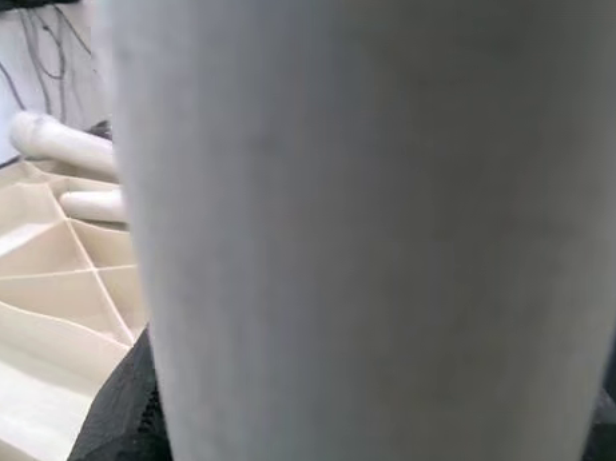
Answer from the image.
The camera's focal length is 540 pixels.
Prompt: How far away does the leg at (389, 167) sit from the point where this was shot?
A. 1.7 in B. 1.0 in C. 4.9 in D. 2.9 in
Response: A. 1.7 in

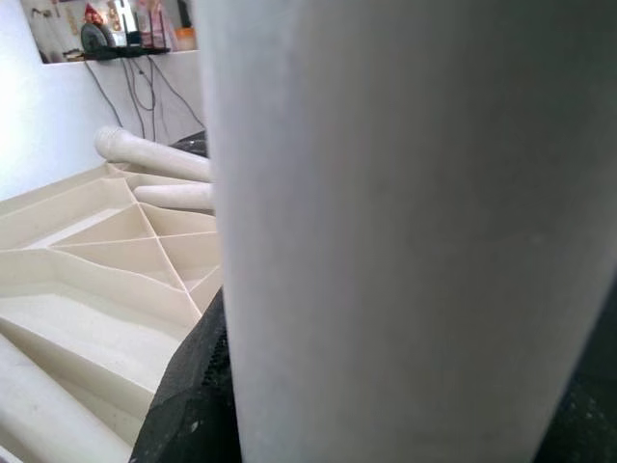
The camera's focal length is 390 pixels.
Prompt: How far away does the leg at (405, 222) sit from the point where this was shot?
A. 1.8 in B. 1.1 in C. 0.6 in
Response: A. 1.8 in

